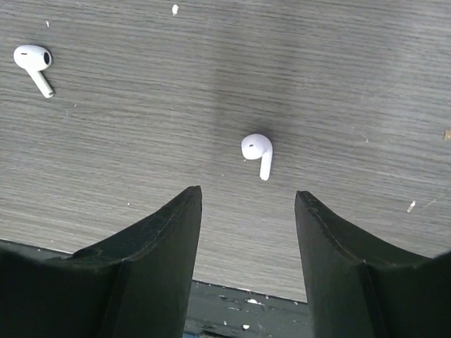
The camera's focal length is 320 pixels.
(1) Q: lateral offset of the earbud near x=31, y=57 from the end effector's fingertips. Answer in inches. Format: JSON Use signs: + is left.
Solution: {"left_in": 5.0}
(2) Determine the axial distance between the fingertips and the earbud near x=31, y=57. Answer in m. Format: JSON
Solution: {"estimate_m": 0.081}
